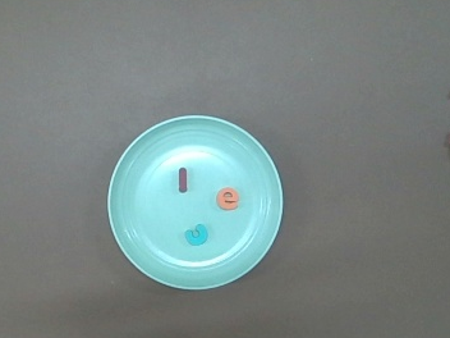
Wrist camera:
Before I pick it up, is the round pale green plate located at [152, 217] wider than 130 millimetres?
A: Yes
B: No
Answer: A
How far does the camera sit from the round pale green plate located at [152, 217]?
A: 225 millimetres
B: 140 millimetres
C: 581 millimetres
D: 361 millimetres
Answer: C
